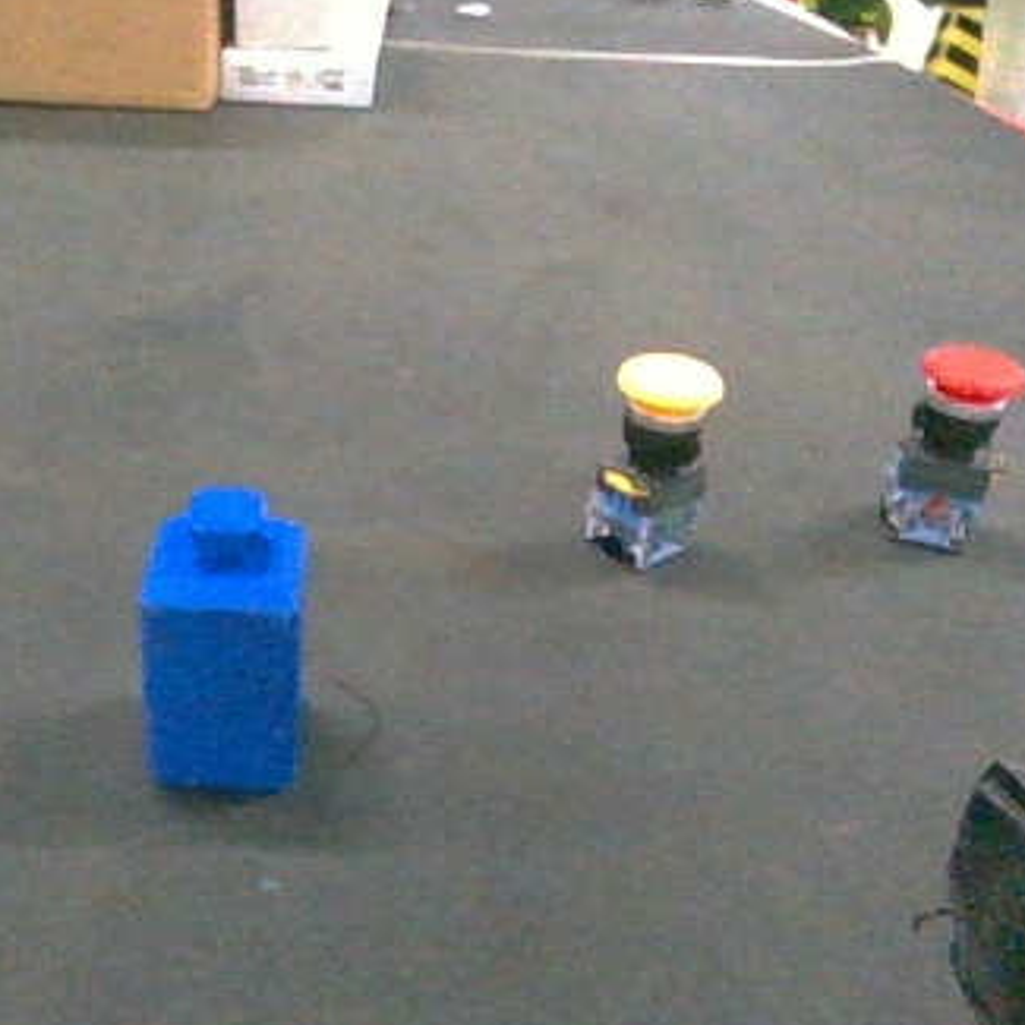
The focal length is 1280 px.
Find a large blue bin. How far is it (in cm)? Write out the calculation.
Location: (225, 569)
Opposite edges: (223, 487), (223, 790)
Size in pixels = 790 − 487 = 303 px
True size ≈ 9.6 cm
Distance = focal length × true size / size in pixels = 1280 × 9.6 / 303 = 40.6 cm
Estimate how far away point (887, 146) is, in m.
1.148
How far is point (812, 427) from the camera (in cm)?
63.9
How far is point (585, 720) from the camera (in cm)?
43.5
